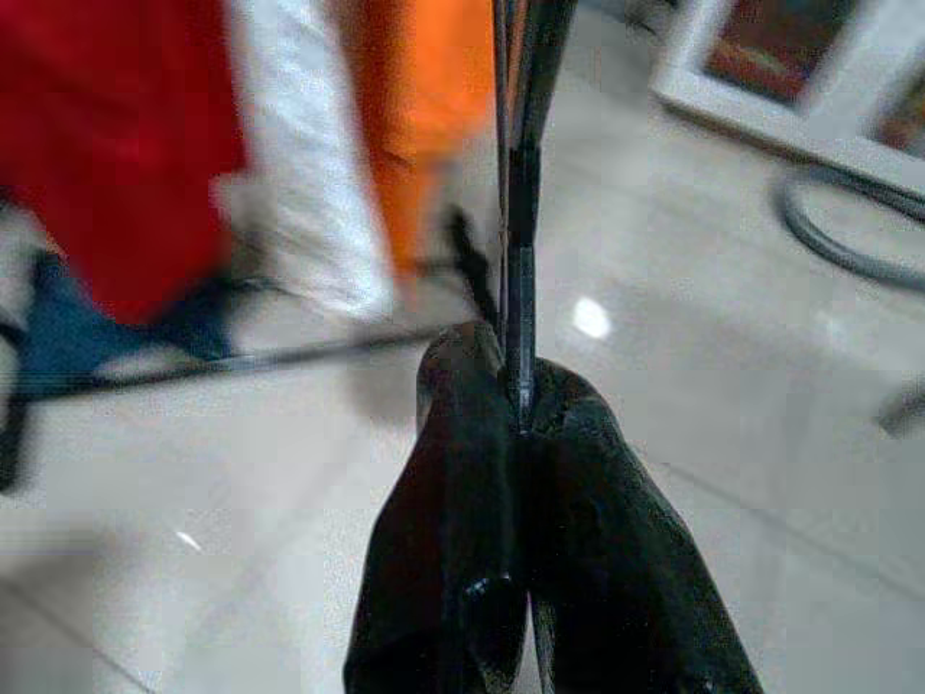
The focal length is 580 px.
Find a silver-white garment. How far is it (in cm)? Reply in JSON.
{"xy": [315, 213], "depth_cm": 40.2}
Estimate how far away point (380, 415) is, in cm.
79.5
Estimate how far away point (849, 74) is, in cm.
104.7
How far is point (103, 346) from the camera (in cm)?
80.4
